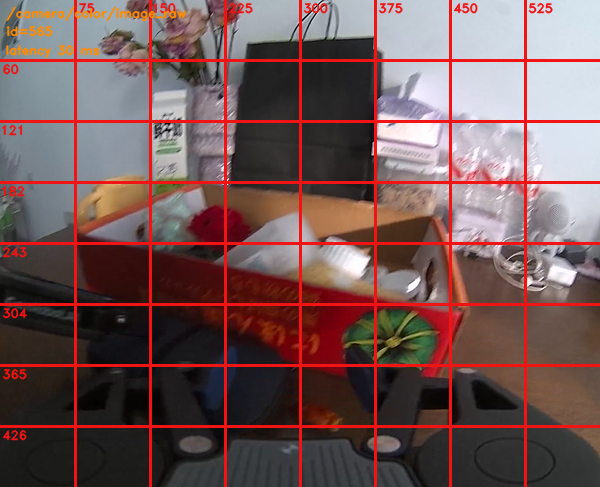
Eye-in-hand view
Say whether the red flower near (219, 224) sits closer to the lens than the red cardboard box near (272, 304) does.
No
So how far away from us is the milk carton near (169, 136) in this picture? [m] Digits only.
0.578
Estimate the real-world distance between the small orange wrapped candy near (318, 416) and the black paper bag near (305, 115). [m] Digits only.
0.487
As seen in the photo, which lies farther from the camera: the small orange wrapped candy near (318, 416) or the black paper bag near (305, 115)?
black paper bag
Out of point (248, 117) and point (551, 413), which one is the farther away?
point (248, 117)
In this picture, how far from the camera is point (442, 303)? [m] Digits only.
0.206
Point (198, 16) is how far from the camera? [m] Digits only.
0.445
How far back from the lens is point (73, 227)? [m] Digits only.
0.473
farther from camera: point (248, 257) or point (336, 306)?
point (248, 257)
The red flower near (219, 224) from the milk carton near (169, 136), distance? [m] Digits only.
0.395
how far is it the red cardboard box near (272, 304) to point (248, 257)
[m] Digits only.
0.057
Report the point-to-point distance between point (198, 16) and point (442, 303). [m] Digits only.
0.580
